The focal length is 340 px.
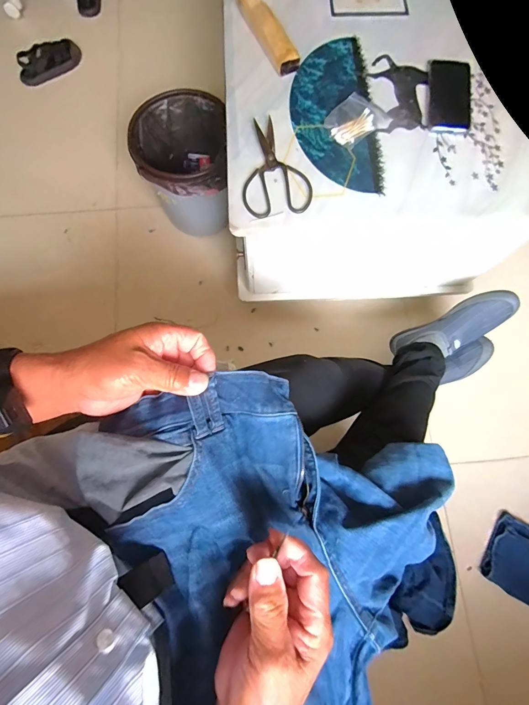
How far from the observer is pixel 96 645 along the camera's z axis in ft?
0.760

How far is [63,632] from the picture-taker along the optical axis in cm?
21.9

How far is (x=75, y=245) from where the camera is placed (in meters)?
0.992

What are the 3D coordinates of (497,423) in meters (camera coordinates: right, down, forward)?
(0.717, 0.218, 1.059)

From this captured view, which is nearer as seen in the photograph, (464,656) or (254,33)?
(254,33)

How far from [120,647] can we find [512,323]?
1.299 m

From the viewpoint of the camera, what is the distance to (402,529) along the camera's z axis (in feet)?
1.223

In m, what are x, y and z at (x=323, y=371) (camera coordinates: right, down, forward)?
(0.086, 0.028, 0.506)

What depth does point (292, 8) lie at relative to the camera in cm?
70.4

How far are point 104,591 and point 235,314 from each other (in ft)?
2.468

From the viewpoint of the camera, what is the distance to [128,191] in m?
1.086

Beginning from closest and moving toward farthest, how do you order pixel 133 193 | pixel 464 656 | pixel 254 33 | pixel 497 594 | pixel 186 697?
pixel 186 697 → pixel 254 33 → pixel 464 656 → pixel 133 193 → pixel 497 594

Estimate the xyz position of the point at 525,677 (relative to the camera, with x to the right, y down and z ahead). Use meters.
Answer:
(0.761, 0.949, 1.003)

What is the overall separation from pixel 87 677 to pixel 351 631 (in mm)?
265

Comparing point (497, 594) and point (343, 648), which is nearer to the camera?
point (343, 648)

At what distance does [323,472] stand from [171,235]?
0.843 m

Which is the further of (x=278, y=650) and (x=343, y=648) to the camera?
(x=343, y=648)

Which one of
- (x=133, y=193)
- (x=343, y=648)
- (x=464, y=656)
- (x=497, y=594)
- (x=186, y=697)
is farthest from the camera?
(x=497, y=594)

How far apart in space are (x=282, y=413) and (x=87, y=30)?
1.596 m

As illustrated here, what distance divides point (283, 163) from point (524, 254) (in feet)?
3.174

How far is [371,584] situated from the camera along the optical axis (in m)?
0.382

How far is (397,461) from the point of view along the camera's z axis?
42.4 centimetres

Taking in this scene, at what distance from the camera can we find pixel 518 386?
1066 millimetres
